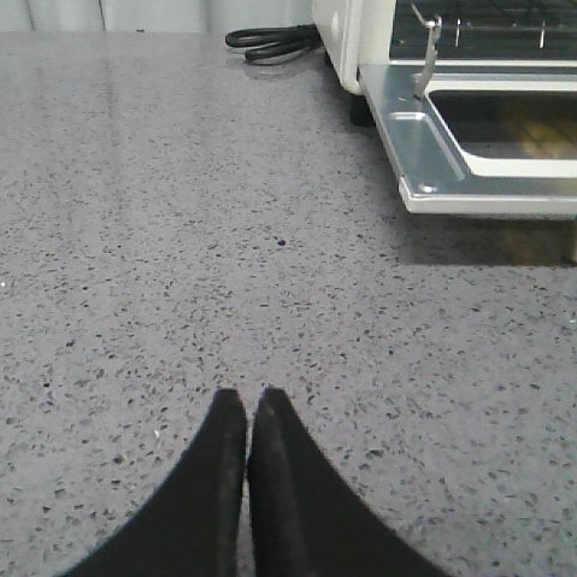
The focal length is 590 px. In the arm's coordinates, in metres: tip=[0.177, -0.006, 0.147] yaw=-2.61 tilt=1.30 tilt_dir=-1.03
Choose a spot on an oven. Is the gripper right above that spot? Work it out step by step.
Oven: pixel (496, 143)
Where the gripper would land: (244, 558)
Error right in the picture: about 0.147 m
Error up in the picture: about 0.254 m
Picture right, in the arm's axes = (cos(yaw), sin(yaw)) = (cos(-2.61), sin(-2.61)) = (-0.862, -0.507)
Picture up, in the arm's axes = (-sin(yaw), cos(yaw)) = (0.507, -0.862)
Move = error right * picture right + error up * picture up = 0.147 * (-0.862, -0.507) + 0.254 * (0.507, -0.862) = (0.002, -0.293) m
New position = tip + move = (0.177, -0.006) + (0.002, -0.293) = (0.179, -0.299) m
Distance to move = sqrt(0.002^2 + (-0.293)^2) = 0.293 m
Lined up (within 0.02 m)? 0.293 >= 0.02, so no
